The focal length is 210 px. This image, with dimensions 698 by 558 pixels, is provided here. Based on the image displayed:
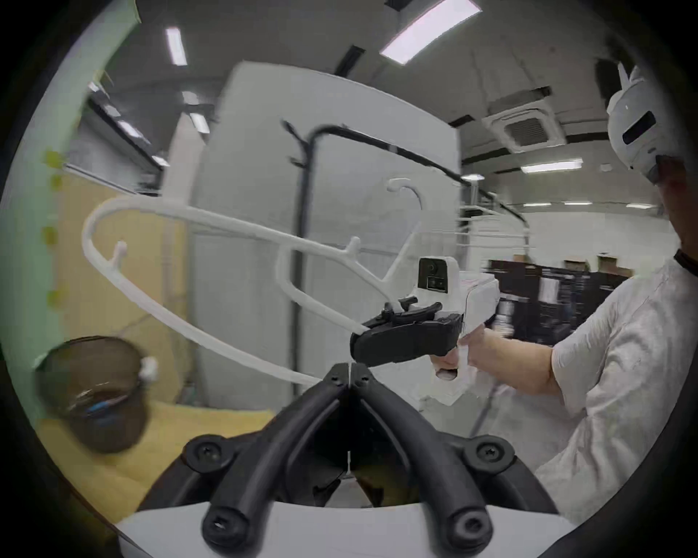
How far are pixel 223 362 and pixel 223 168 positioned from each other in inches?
28.76

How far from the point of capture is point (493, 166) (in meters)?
4.05

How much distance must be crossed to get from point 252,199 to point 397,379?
1.02m

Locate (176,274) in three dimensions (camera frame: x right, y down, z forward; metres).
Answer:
(-0.613, -0.018, 0.570)

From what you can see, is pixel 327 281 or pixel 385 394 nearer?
pixel 385 394

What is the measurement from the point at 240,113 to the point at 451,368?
100.5cm

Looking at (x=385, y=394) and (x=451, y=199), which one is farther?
(x=451, y=199)

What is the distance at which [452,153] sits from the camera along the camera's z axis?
0.91 meters

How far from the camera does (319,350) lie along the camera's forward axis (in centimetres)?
78.7

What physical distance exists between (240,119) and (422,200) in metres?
0.85

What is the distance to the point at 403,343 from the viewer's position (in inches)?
7.02

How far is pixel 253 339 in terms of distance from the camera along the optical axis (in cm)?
70.1

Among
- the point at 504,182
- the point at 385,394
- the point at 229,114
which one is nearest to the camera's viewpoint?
the point at 385,394

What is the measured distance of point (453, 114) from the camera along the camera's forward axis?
3.57 m

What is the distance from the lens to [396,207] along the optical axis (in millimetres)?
831

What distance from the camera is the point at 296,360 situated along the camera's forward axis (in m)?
0.46

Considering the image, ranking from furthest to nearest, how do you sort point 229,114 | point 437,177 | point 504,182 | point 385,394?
point 504,182 → point 437,177 → point 229,114 → point 385,394

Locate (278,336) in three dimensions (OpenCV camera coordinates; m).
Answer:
(-0.267, 0.216, 0.732)

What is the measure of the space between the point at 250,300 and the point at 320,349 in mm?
331

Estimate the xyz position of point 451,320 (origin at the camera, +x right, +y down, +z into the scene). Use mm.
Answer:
(99, 40, 182)

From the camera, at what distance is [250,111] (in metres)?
0.57

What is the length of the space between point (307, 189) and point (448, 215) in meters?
0.80

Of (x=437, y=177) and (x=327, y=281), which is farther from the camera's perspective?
(x=437, y=177)
